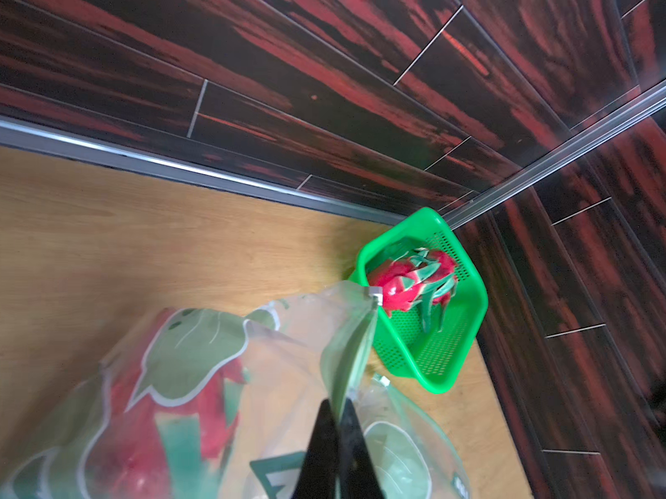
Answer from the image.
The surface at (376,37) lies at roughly 13 inches from the camera.
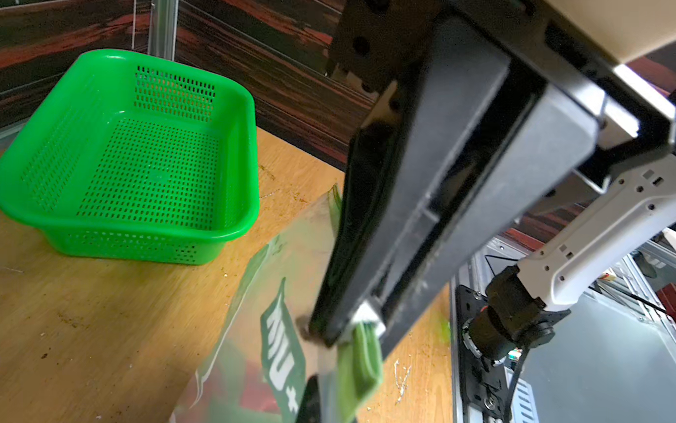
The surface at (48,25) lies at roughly 18 inches from the camera.
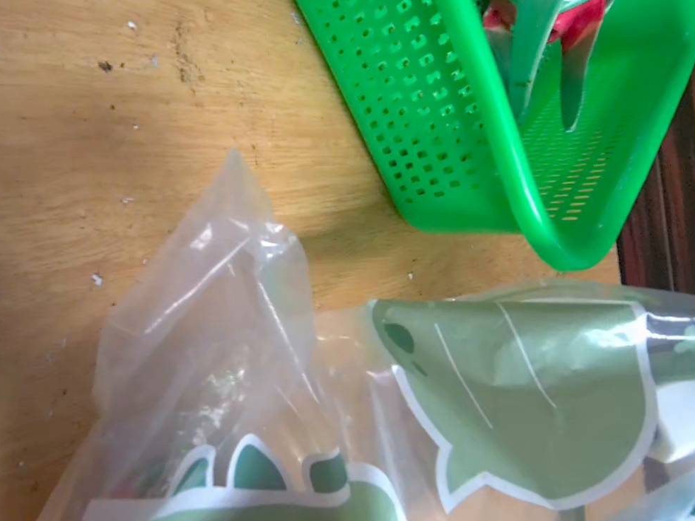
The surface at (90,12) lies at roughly 7 inches from the camera.
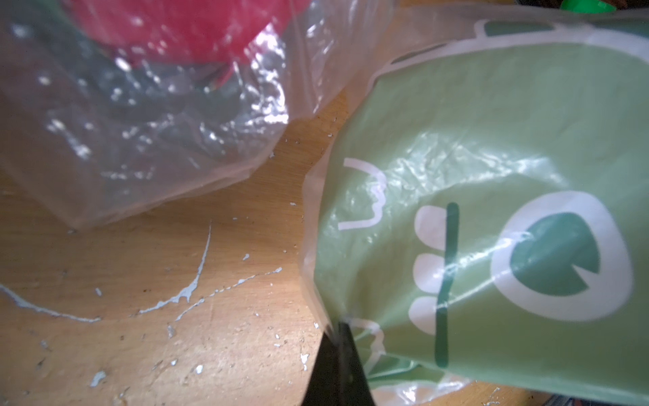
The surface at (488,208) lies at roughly 3 inches from the camera.
